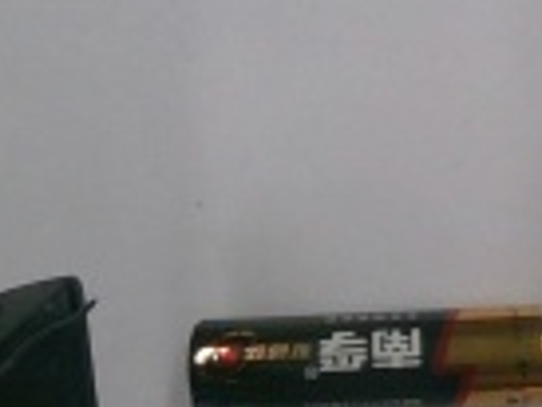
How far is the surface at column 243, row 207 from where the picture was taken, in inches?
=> about 5.5 inches
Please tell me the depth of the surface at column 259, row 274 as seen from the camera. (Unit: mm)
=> about 136 millimeters
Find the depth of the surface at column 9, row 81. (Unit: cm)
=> about 15.5 centimeters
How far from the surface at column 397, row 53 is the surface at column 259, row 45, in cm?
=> about 2.3 centimeters
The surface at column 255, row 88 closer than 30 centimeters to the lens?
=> yes
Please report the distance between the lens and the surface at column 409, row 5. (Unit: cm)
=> about 14.5 centimeters
